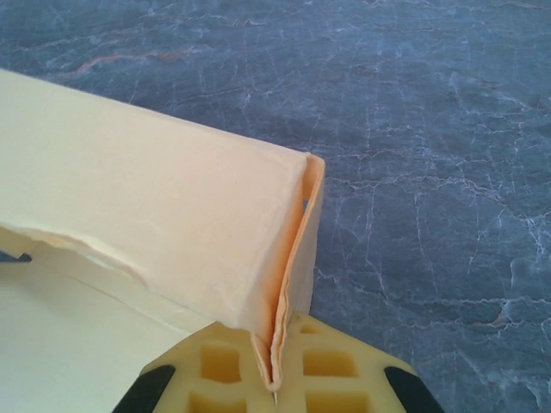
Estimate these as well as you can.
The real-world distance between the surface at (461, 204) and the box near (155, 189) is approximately 0.147 metres.
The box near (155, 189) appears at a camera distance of 0.098 metres.
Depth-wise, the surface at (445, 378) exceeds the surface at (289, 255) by 0.045 metres.
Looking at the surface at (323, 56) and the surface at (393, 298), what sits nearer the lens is the surface at (393, 298).
